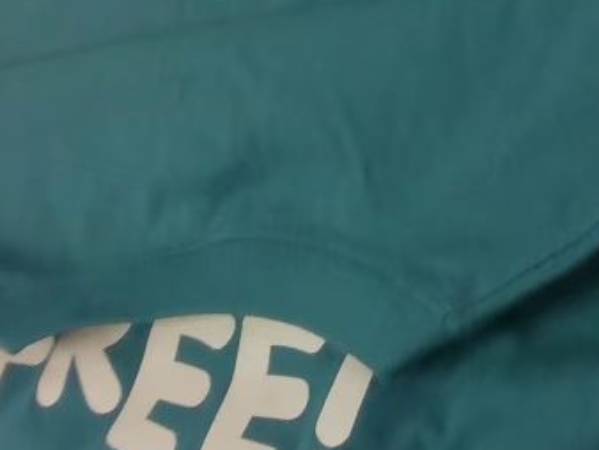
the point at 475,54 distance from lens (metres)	0.292
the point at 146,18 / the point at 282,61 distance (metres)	0.084
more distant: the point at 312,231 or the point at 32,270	point at 32,270
